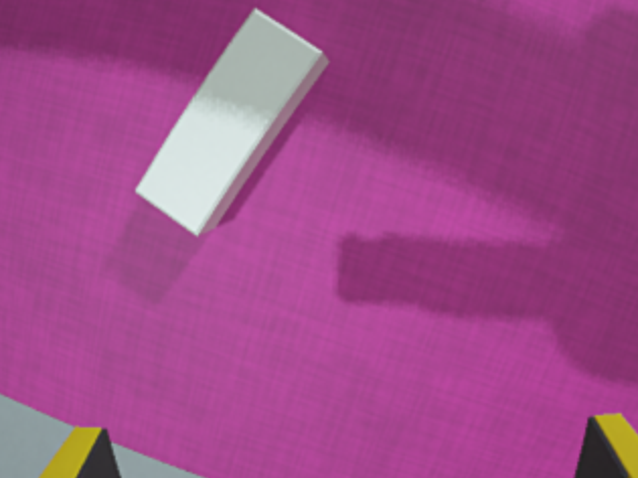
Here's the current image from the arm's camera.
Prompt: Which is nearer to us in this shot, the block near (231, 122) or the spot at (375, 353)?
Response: The closer one is the block near (231, 122).

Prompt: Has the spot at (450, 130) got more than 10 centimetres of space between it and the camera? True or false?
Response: True

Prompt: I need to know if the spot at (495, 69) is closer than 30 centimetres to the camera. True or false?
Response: True

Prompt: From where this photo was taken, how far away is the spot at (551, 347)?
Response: Somewhere near 22.6 centimetres.

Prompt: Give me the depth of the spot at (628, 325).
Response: Around 22.1 centimetres.

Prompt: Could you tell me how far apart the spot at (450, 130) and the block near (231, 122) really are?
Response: Best guess: 8.1 centimetres.

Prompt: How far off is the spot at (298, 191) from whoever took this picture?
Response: 22.9 centimetres or so.

